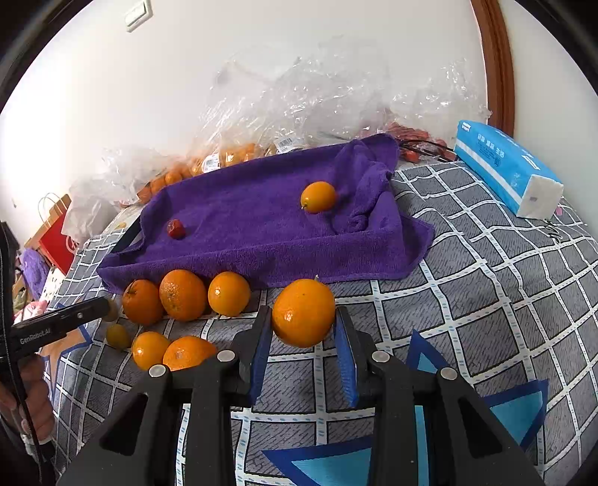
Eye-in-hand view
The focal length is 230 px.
Q1. Say the depth of the small orange at (304, 311). (Unit: cm) Number only.
A1. 10.5

Q2. Distance of the purple towel at (246, 223) from the lens? (Unit: cm) Number only.
A2. 25.0

Q3. width of the small orange at (304, 311)? (Unit: cm) Number only.
A3. 3.0

Q4. What's the as-the-crow-flies distance from the round orange fruit at (229, 292) to the purple towel at (246, 223)? (Unit: cm) Number only.
A4. 11.3

